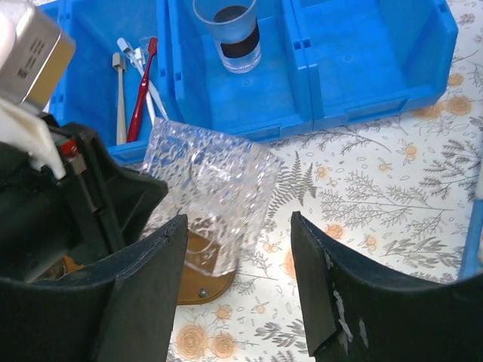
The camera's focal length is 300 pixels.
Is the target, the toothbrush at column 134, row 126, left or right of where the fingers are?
It's left for the toothbrush at column 134, row 126.
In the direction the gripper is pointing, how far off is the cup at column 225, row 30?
12.2 inches.
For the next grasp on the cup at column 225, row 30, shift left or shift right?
Left.
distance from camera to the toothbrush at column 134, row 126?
It's roughly 18.1 inches from the lens.
